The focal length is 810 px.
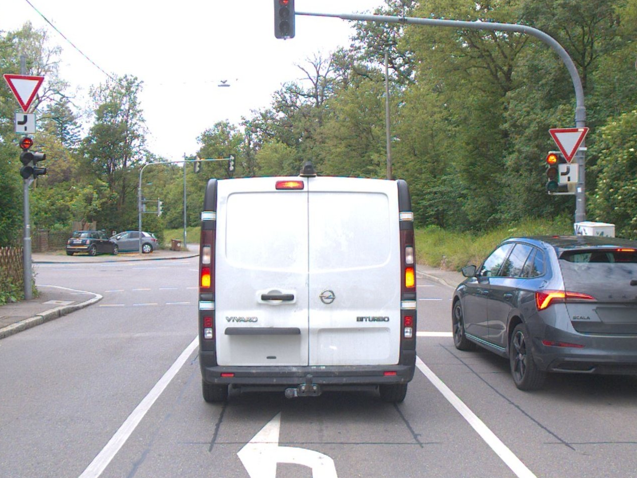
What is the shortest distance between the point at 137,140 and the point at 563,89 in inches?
1897

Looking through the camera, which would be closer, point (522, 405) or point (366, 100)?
point (522, 405)

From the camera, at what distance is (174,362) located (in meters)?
9.45

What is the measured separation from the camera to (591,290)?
7308 mm

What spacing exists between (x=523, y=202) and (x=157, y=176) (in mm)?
44055

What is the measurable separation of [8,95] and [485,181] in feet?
72.1

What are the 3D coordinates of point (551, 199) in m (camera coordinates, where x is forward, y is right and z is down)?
(30.03, 8.62, -1.38)

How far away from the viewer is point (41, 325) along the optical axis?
44.5ft

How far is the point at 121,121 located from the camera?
69083 mm

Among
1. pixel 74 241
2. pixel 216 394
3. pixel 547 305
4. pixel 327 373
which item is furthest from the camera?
pixel 74 241

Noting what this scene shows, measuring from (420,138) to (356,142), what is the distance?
24.7 m

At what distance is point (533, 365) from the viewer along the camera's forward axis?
776cm

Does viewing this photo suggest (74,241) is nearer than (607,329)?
No

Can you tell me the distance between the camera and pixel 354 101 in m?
68.1

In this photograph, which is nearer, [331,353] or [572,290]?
[331,353]

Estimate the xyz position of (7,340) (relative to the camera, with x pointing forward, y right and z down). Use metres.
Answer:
(11.84, -4.57, 1.42)

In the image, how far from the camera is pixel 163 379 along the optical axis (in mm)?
8303

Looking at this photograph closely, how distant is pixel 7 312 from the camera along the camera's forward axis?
47.9 feet

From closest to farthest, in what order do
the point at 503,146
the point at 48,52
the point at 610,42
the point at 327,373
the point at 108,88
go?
1. the point at 327,373
2. the point at 610,42
3. the point at 503,146
4. the point at 48,52
5. the point at 108,88

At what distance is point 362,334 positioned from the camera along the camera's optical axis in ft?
21.6

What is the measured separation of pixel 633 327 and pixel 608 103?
57.5 feet

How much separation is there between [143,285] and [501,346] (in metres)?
15.3

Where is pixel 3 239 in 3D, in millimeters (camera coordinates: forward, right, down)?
(17235, -6752, 6)
